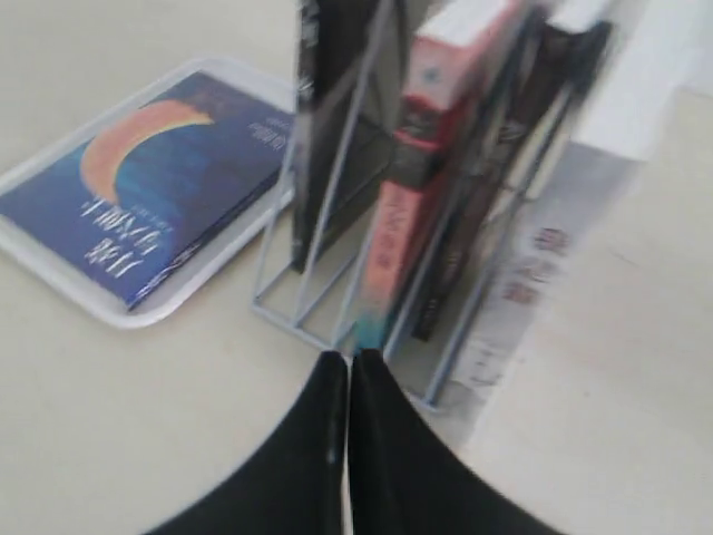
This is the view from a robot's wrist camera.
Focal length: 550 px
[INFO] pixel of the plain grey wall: plain grey wall not found
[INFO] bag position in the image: not in view
[INFO] closer to viewer the spot at x=259, y=99 vs the spot at x=244, y=411: the spot at x=244, y=411
[INFO] measured depth of the spot at x=662, y=512: 28.3 cm
[INFO] the spot at x=472, y=51 vs the rack located at x=324, y=302 nearer: the spot at x=472, y=51
